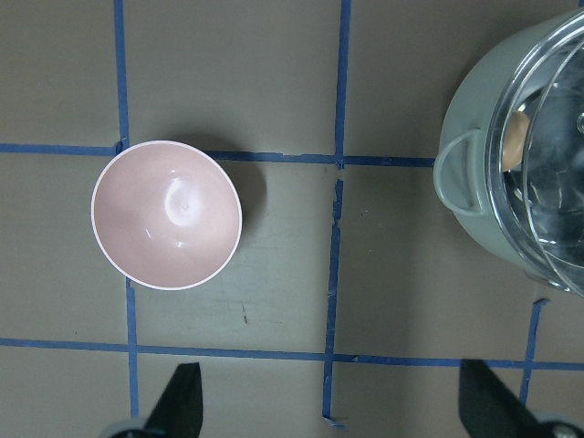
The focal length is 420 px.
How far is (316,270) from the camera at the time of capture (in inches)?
19.39

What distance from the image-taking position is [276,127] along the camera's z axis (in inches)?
18.21

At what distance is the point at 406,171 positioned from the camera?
0.468 meters

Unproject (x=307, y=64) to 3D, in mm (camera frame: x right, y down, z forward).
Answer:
(14, -166, 449)

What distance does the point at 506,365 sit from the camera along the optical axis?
1.668 ft

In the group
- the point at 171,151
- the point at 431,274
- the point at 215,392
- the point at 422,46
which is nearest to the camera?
the point at 171,151

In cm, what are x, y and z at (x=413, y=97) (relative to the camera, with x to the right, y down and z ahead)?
(12.8, -13.2, 45.2)

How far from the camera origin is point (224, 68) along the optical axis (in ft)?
1.484

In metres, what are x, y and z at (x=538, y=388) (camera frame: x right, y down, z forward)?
(0.297, 0.204, 0.513)

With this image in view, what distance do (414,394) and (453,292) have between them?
13.7 cm

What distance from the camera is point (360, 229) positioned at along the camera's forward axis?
48.2 centimetres

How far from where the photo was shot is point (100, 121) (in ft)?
1.530

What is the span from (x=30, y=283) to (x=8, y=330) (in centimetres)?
7.1

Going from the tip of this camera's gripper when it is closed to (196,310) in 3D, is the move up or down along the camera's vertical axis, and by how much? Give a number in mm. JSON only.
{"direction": "down", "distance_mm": 50}

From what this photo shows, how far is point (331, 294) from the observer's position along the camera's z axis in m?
0.497

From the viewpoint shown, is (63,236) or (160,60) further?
(63,236)

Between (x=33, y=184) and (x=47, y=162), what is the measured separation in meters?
0.032

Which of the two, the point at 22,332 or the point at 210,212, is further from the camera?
the point at 22,332

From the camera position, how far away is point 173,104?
1.512 ft

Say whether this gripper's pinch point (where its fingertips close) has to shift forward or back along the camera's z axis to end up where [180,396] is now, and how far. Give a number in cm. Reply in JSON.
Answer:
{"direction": "back", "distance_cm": 3.8}

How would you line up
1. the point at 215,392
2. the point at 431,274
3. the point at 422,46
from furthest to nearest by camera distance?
the point at 215,392, the point at 431,274, the point at 422,46

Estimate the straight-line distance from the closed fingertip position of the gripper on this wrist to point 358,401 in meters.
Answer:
0.403

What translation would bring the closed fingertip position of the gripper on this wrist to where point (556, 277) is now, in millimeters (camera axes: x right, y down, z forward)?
(209, -9, 196)

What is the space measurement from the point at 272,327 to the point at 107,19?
38.6 centimetres

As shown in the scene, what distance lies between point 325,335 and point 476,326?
7.05 inches

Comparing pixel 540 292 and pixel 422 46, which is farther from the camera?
pixel 540 292

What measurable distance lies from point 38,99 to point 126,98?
9.8cm
